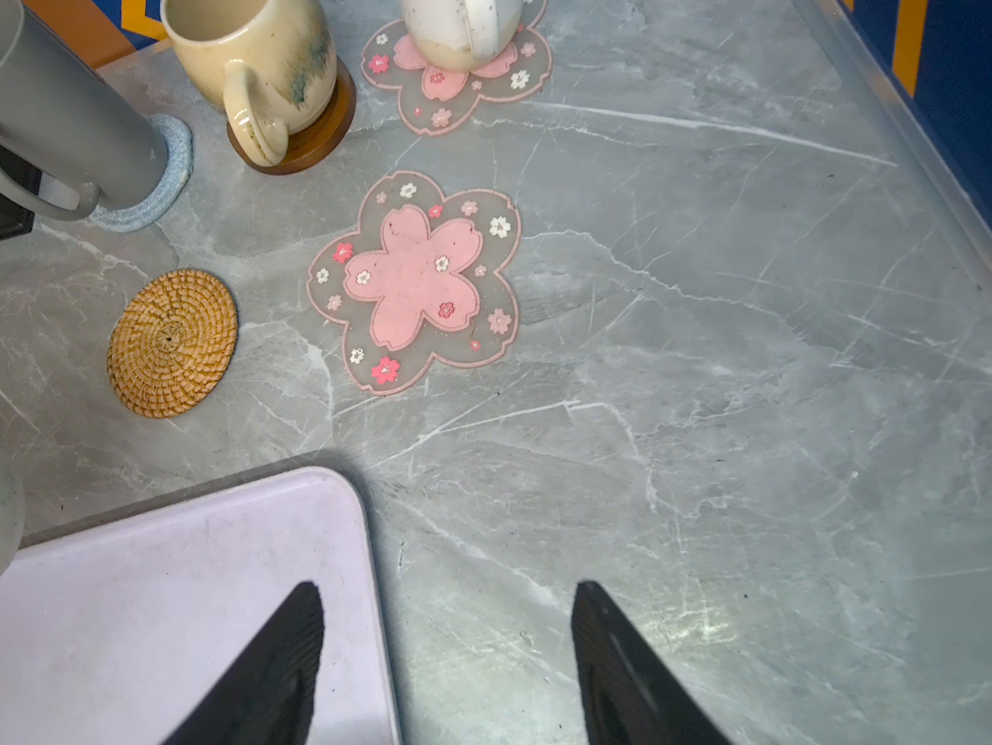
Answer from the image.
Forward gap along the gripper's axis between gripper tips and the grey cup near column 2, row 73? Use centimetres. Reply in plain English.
The remaining forward travel before the fingers are even with the grey cup near column 2, row 73 is 24cm.
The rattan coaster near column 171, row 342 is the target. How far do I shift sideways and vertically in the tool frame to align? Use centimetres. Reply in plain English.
To center the rattan coaster near column 171, row 342 on the tool axis, the gripper moves 21cm left and 5cm down.
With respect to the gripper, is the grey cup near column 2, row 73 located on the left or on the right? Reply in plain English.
Measured against the claw, the grey cup near column 2, row 73 lies left.
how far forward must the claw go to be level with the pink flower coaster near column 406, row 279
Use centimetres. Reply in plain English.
The approach-axis offset between the TCP and the pink flower coaster near column 406, row 279 is 23cm.
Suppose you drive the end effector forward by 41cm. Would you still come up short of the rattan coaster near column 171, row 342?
no
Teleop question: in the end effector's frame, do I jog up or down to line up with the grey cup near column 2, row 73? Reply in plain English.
In gripper coordinates, pointing straight at the grey cup near column 2, row 73 requires the gripper to move up.
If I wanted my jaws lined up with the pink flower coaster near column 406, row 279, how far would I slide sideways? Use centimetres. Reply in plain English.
Measured sideways from the fingers, the position of the pink flower coaster near column 406, row 279 is 3cm left.
